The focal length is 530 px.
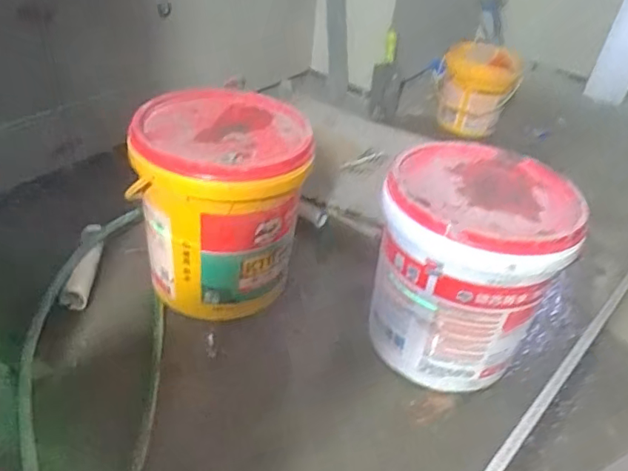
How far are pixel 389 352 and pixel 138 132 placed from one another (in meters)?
0.578

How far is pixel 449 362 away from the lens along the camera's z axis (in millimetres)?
894

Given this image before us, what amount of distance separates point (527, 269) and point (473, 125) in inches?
44.12

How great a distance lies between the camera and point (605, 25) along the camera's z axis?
7.001 feet

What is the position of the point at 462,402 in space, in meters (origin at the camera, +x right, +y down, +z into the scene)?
(0.262, 0.295, 0.935)

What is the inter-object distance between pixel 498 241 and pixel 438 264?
0.097 metres

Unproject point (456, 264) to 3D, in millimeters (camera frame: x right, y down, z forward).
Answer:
(209, 42, 776)

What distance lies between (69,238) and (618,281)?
1.463 metres

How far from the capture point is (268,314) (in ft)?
3.353

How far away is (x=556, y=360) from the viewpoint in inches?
40.14

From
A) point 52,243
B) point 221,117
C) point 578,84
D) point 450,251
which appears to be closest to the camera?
point 450,251

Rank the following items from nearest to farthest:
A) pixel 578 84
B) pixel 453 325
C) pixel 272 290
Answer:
pixel 453 325
pixel 272 290
pixel 578 84

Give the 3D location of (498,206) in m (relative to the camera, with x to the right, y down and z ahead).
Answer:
(0.294, -0.047, 0.842)

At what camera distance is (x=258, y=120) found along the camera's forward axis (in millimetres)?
993

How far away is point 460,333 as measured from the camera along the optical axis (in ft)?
2.814

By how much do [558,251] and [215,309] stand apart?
1.989 ft

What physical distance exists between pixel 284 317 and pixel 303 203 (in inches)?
12.87

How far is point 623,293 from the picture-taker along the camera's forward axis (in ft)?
3.986

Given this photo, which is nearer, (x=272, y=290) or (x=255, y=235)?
(x=255, y=235)

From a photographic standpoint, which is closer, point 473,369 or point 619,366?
point 473,369

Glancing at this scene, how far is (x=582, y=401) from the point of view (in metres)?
0.946

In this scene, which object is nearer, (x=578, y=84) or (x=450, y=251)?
(x=450, y=251)

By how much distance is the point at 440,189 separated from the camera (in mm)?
844
